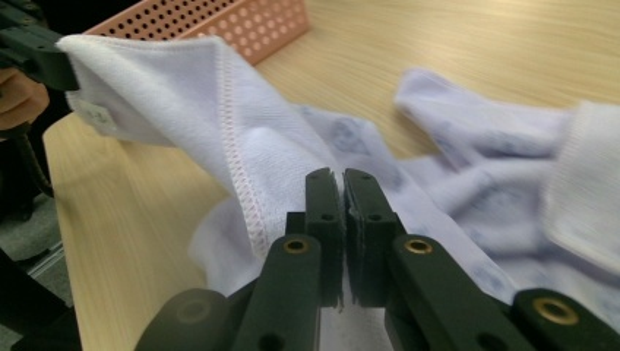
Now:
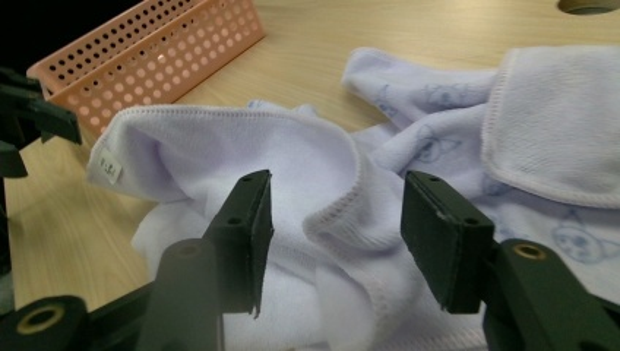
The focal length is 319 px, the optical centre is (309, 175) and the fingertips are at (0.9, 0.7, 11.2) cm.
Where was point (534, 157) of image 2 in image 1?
[594, 224]
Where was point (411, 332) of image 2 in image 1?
out of view
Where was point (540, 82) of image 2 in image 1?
[610, 150]
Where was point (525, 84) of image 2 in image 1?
[596, 149]
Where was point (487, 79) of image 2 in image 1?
[550, 132]
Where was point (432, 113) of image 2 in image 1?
[491, 159]
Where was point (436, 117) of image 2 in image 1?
[497, 167]
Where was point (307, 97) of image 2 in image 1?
[354, 109]
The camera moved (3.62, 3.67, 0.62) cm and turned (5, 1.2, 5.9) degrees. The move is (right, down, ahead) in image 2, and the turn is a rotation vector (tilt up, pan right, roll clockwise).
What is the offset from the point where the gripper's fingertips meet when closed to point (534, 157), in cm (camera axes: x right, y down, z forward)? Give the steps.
In image 1: (594, 224)
Lens distortion: small
With the camera's turn undone = (594, 224) rotated by (-5, -1.2, -5.9) degrees = (591, 222)
Disparity in y = 222 − 157 = 65 px
Pixels from centre = 222 − 175 = 47 px
Depth = (focal length × move down − pixels from centre × move ahead) / disparity = (319 × 3.67 − 47 × 0.62) / 65 = (1170.73 − 29.14) / 65 = 1141.59 / 65 = 17.6 cm
Right of the camera ≈ 12.6 cm
Down from the camera ≈ -1.0 cm
From the fingertips = (right, down, depth) − fingertips = (12.6, -1.0, 17.6) − (0.9, 0.7, 11.2) = (11.7, -1.7, 6.4) cm
Between the fingers? no
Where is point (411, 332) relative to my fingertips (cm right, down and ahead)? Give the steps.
In image 1: out of view, so can't triangulate
Depth by eye ≈ 14.2 cm
Right of the camera = (x − centre x) × depth / focal length = (411 − 309) × 14.2 / 319 = 4.5 cm
Down from the camera = (y − centre y) × depth / focal length = (332 − 175) × 14.2 / 319 = 7.0 cm
From the fingertips = (right, down, depth) − fingertips = (4.5, 7.0, 14.2) − (0.9, 0.7, 11.2) = (3.6, 6.3, 3.0) cm
Between the fingers? no
